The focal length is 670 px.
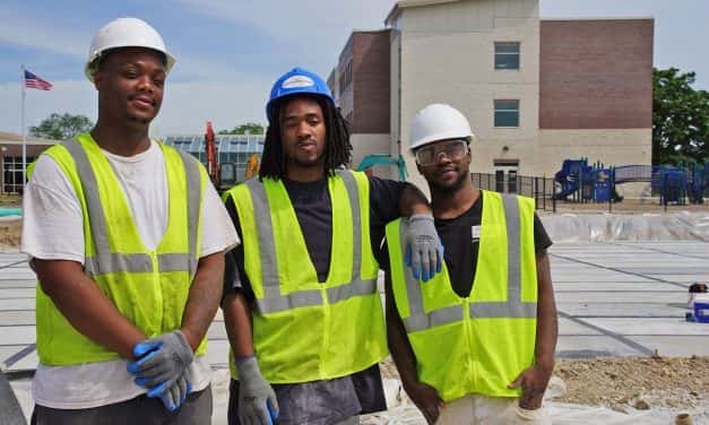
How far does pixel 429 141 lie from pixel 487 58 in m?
33.6

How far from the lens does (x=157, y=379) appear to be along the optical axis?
6.77 feet

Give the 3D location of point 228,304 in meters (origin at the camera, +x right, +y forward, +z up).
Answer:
(-0.47, 2.54, -0.35)

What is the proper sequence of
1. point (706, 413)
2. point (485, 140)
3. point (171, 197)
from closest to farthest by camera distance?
point (171, 197), point (706, 413), point (485, 140)

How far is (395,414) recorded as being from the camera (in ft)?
13.6

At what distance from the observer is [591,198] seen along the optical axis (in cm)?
3073

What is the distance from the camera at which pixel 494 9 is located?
1369 inches

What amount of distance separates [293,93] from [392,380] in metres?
2.56

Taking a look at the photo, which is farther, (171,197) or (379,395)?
(379,395)

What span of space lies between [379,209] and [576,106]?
3601 centimetres

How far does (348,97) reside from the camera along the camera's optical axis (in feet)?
139

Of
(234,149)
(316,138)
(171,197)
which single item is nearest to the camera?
(171,197)

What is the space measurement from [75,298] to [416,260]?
1207 millimetres

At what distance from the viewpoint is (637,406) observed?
14.3 feet

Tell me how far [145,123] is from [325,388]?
1.19 m

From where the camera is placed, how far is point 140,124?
7.41ft

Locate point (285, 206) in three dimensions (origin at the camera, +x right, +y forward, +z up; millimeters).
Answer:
(-272, 2646, 24)

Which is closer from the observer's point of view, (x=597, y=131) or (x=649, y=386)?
(x=649, y=386)

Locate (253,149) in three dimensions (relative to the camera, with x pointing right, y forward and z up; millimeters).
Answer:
(-6310, 42125, 3935)

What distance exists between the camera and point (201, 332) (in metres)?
2.23

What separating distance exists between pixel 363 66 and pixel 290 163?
37.2m

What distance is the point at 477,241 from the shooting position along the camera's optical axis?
2.75m

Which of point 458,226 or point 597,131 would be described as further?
point 597,131
